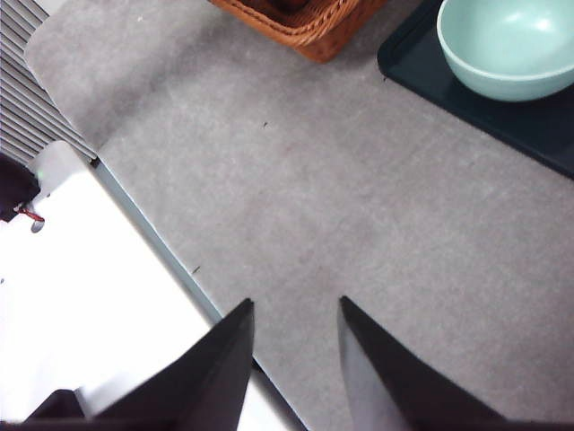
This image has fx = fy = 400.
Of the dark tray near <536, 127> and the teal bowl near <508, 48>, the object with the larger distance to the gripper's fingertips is the teal bowl.
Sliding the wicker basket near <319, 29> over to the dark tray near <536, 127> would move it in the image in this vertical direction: down.
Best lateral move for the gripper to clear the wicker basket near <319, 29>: left.
